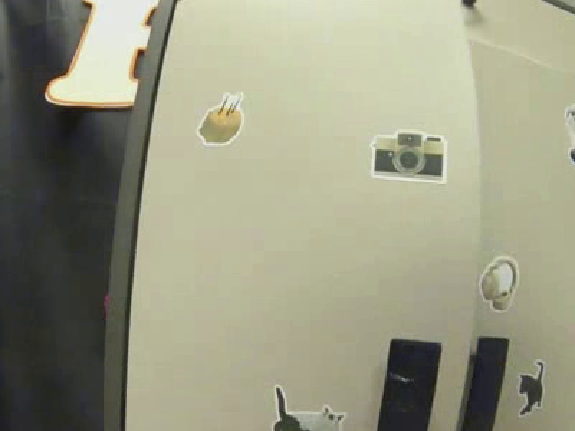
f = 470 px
Please tell me the depth of the spot at (275, 273) as seen from the camera.
Options: 7.6 cm | 15.1 cm | 30.2 cm | 3.8 cm
30.2 cm
Please tell me the depth of the spot at (278, 421) as seen from the camera.
Options: 27.8 cm | 7.4 cm | 53.9 cm | 14.4 cm
27.8 cm
Please tell me the depth of the spot at (521, 160) as seen from the camera.
Options: 8.8 cm | 17.9 cm | 36.4 cm
36.4 cm
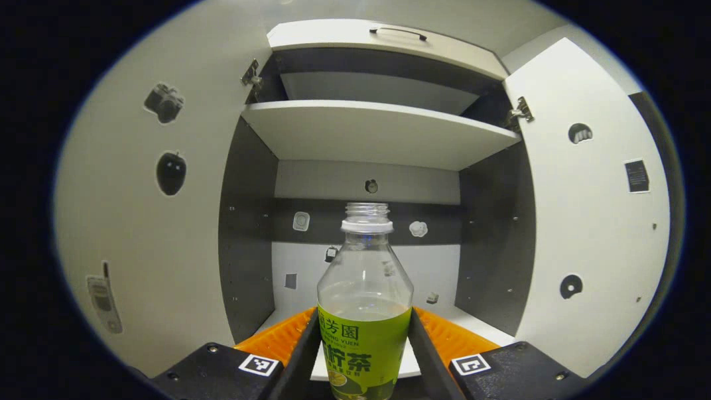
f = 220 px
Please tell me the depth of the spot at (316, 225) as seen from the camera.
Options: 48.0 cm | 28.4 cm
48.0 cm
Please tell me the depth of the spot at (471, 114) as seen from the camera.
Options: 21.2 cm | 45.9 cm
45.9 cm
Please tell me the depth of the spot at (529, 183) as seen from the camera.
Options: 27.7 cm | 48.4 cm
27.7 cm
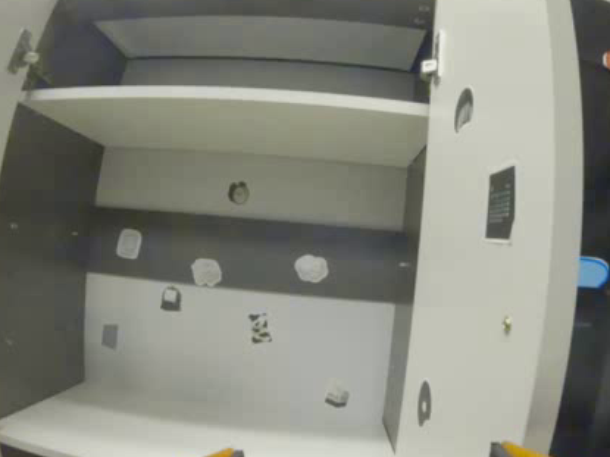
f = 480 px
Please tell me the depth of the spot at (526, 406) as seen from the camera.
Options: 4.9 cm | 8.9 cm | 16.3 cm
16.3 cm
Please tell me the depth of the spot at (440, 293) as seen from the camera.
Options: 34.0 cm | 22.4 cm | 14.7 cm
34.0 cm
Please tell me the depth of the spot at (147, 246) as seen from the camera.
Options: 72.2 cm | 46.0 cm
72.2 cm
